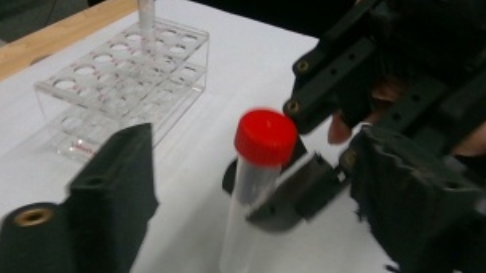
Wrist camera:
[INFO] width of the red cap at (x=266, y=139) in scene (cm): 2.0
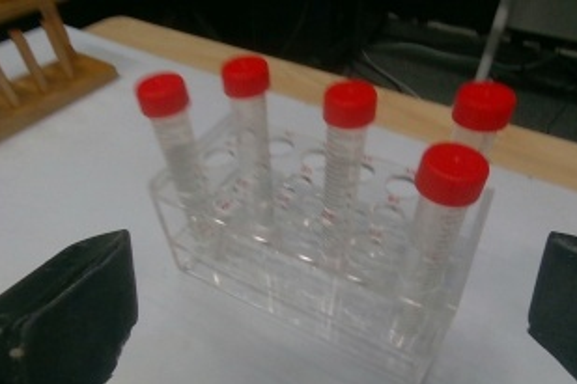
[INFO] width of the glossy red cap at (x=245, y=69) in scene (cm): 1.9
